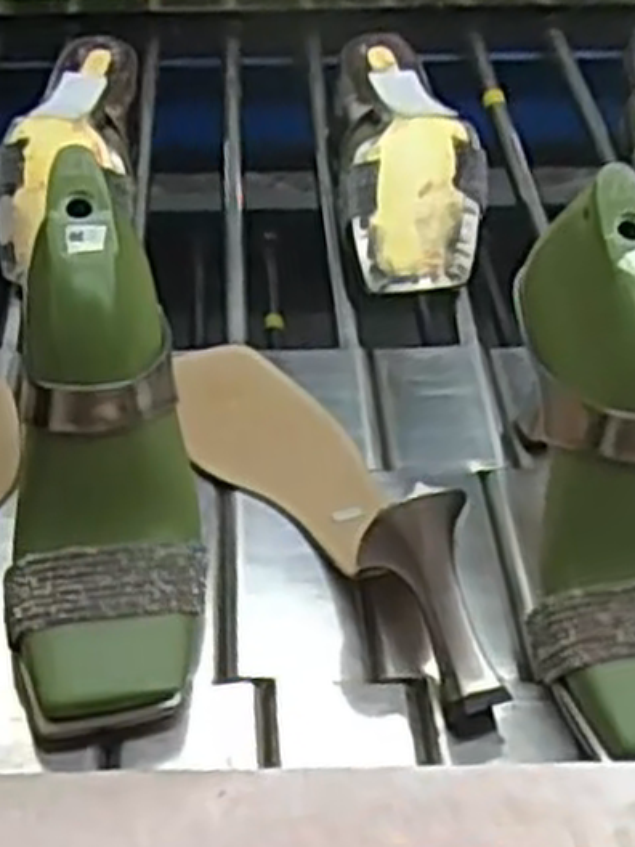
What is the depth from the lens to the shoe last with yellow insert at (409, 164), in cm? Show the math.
Opposite edges: (393, 33), (426, 291)
Actual size across the view ≈ 16.4 cm
Apparent size = √((426 − 393)² + (291 − 33)²) = 260 px
Focal length ≈ 1230 px
Distance = focal length × actual size ÷ apparent size = 1230 × 16.4 ÷ 260 = 77.6 cm
